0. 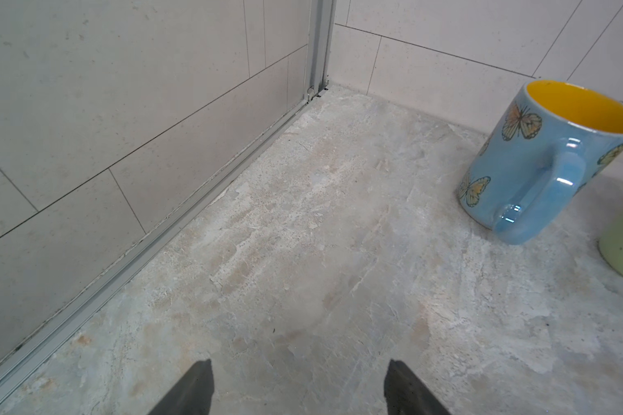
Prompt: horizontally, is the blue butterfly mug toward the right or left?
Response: right

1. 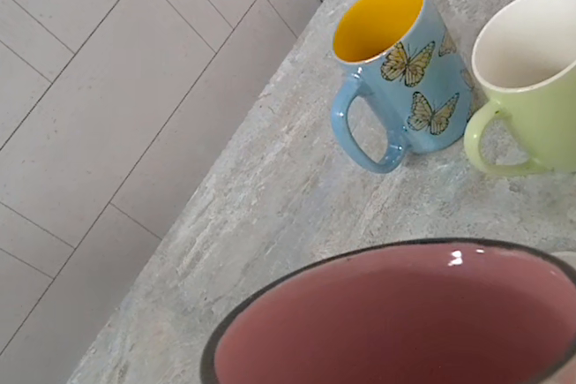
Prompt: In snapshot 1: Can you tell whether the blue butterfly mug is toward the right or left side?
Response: right

